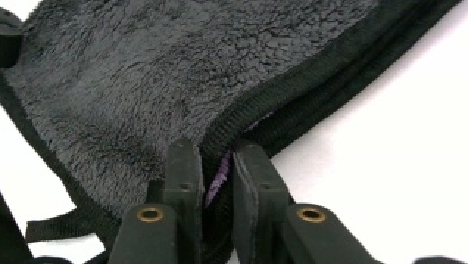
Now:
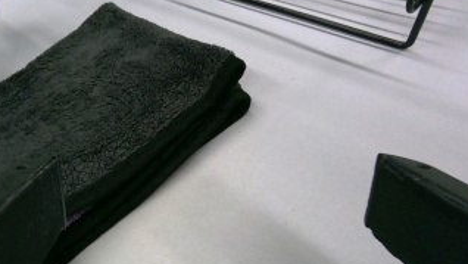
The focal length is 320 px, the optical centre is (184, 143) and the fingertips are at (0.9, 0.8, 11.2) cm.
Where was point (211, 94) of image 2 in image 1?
out of view
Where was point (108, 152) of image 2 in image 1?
[309, 26]
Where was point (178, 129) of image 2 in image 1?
out of view
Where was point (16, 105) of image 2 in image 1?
out of view
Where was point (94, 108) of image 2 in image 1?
out of view
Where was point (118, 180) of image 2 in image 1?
[333, 61]
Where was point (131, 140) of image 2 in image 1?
[344, 11]
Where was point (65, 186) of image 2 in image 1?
[262, 66]
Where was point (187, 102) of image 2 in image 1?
out of view
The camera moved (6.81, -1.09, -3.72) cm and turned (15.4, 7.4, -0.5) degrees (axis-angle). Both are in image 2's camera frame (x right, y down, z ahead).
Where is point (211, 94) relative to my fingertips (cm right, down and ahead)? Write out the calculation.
Match in image 1: out of view, so can't triangulate
Depth ~ 17.8 cm
Right of the camera = (x - centre x) * depth / focal length = (211 - 184) * 17.8 / 320 = 1.5 cm
Down from the camera = (y - centre y) * depth / focal length = (94 - 143) * 17.8 / 320 = -2.7 cm
Offset = (right, down, depth) - fingertips = (1.5, -2.7, 17.8) - (0.9, 0.8, 11.2) = (0.6, -3.5, 6.6) cm
Would closing now pinch that exact spot? no
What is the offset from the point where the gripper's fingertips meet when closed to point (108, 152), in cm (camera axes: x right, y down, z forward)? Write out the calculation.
Match in image 1: (309, 26)
Lens distortion: small
Corrected for the turn = (309, 26) rotated by (-15.4, -7.4, 0.5) degrees = (258, 120)
Shift in x = 258 - 108 = 150 px
Pixels from centre = 258 - 184 = 74 px
Depth = (focal length * move right - pixels from centre * move ahead) / shift = (320 * 6.81 - 74 * (-3.72)) / 150 = (2179.2 - (-275.28)) / 150 = 2454.48 / 150 = 16.4 cm
Right of the camera = (x - centre x) * depth / focal length = (108 - 184) * 16.4 / 320 = -3.9 cm
Down from the camera = (y - centre y) * depth / focal length = (152 - 143) * 16.4 / 320 = 0.5 cm
Offset = (right, down, depth) - fingertips = (-3.9, 0.5, 16.4) - (0.9, 0.8, 11.2) = (-4.8, -0.3, 5.2) cm
Would closing now pinch that exact spot? no
